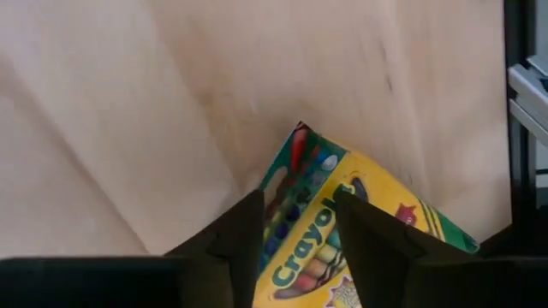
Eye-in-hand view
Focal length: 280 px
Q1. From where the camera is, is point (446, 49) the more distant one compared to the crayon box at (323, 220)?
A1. yes

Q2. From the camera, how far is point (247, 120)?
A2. roughly 10.8cm

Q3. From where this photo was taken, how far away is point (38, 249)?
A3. roughly 10.2cm

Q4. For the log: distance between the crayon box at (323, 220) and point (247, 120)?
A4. roughly 4.7cm

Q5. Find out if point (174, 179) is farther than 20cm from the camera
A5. no

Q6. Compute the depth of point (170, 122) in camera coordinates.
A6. roughly 10.1cm

